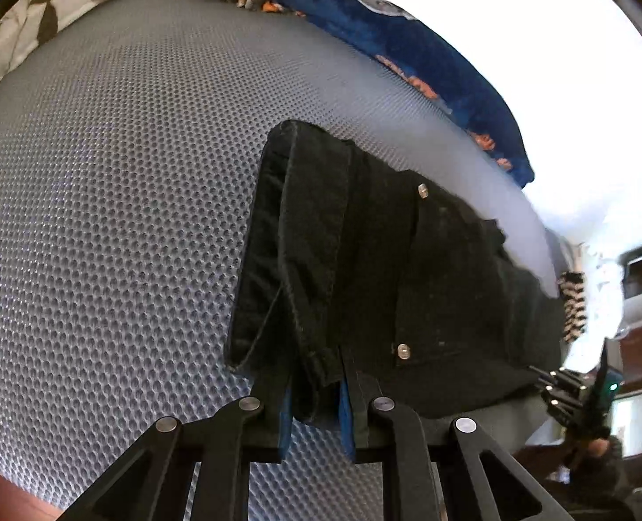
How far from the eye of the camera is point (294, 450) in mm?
125

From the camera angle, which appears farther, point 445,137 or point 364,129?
point 445,137

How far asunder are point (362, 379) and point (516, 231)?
0.539 meters

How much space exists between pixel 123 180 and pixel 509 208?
61.5cm

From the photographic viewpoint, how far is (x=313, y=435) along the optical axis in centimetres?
13.3

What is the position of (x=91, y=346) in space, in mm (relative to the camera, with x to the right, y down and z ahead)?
(-113, 40, 93)

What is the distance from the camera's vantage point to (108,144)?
12.4 cm

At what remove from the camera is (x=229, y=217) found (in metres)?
0.156

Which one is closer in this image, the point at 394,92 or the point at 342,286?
the point at 342,286

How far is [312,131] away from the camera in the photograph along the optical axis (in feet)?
0.587

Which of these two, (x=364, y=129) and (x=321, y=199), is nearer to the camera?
(x=321, y=199)

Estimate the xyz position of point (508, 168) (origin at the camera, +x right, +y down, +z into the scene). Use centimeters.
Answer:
(45.1, -23.1, 51.5)

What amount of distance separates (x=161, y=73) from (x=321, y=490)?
33.2cm

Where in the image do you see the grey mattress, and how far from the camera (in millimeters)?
(92,224), 109 millimeters

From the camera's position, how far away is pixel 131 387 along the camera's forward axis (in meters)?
0.097

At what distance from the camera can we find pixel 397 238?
18.2 cm

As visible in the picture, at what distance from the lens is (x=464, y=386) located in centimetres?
19.8

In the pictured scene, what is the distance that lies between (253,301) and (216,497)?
0.342ft
